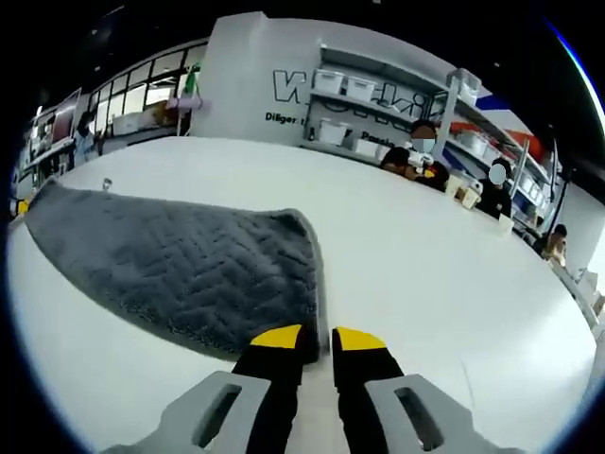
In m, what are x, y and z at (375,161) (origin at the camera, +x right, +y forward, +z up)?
(0.659, 1.955, 0.793)

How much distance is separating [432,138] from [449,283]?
147.9cm

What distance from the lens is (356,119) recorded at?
2237 millimetres

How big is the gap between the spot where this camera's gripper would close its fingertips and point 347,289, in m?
0.052

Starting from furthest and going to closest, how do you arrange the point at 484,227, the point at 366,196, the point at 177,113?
the point at 177,113 → the point at 484,227 → the point at 366,196

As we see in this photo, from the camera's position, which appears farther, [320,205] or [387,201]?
[387,201]

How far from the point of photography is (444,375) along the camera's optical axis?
104mm

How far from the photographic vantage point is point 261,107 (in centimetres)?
220.7

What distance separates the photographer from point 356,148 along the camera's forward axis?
6.440 ft

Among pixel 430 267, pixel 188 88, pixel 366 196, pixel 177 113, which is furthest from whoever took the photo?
pixel 177 113

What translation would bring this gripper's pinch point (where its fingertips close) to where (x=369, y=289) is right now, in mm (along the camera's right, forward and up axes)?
(42, 54, 4)

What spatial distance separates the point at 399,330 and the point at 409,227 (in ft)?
0.801

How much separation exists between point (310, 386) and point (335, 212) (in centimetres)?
26.2

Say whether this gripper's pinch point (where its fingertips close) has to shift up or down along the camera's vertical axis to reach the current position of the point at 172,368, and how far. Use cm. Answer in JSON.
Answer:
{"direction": "down", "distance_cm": 2.5}

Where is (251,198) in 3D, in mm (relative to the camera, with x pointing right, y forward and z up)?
(-98, 304, 60)

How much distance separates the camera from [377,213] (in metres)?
0.364

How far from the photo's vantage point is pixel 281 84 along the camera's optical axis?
2.046 meters

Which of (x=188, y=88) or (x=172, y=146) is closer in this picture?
(x=172, y=146)

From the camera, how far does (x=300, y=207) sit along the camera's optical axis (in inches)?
12.13

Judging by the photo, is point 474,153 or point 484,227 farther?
point 474,153

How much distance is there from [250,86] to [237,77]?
24.7 cm

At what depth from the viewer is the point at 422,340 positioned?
5.34 inches

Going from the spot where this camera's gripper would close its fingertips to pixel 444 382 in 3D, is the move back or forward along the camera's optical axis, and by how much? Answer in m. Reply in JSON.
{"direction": "back", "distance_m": 0.030}

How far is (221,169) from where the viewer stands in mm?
410

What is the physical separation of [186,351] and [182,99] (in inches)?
102.94

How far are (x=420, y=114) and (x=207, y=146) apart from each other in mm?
2683

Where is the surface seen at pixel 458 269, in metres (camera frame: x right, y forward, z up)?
(0.224, 0.250, -0.052)
